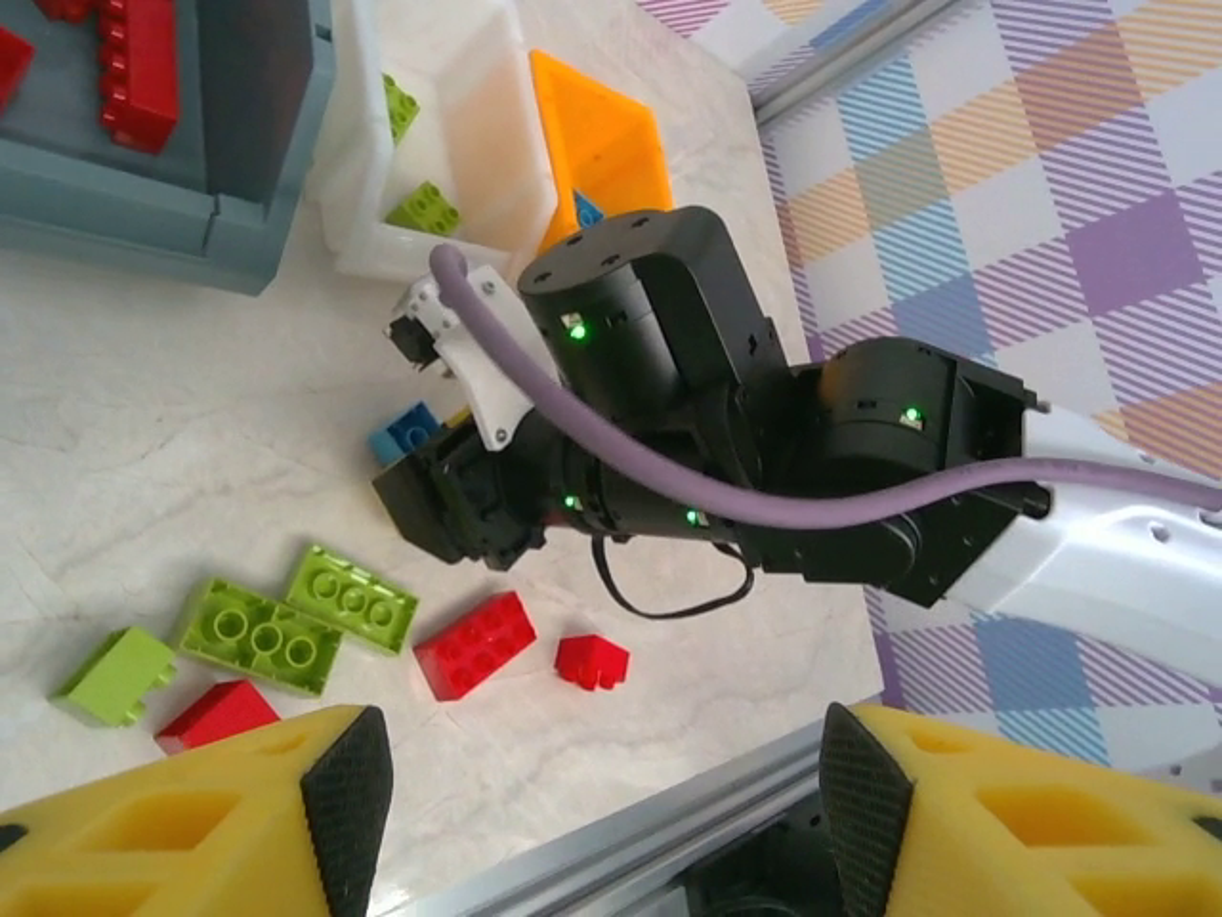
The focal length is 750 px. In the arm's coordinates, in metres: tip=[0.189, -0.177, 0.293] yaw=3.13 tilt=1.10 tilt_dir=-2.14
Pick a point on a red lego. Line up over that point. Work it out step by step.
Red lego: at (489, 635)
Spot straight below the gripper: (53, 769)
Error right in the image ≈ 0.179 m
Error up in the image ≈ 0.068 m
Image right, in the arm's axes = (cos(yaw), sin(yaw)) = (cos(3.13), sin(3.13)) = (-1.000, 0.012)
Image up, in the arm's axes = (-sin(yaw), cos(yaw)) = (-0.012, -1.000)
Move = error right × image right + error up × image up = 0.179 × (-1.000, 0.012) + 0.068 × (-0.012, -1.000) = (-0.180, -0.066) m
Goal = tip + move = (0.189, -0.177) + (-0.180, -0.066) = (0.009, -0.243) m
Length of the move = √((-0.180)² + (-0.066)²) = 0.192 m
Lined up to begin with (within 0.02 m)? 0.192 ≥ 0.02, so no
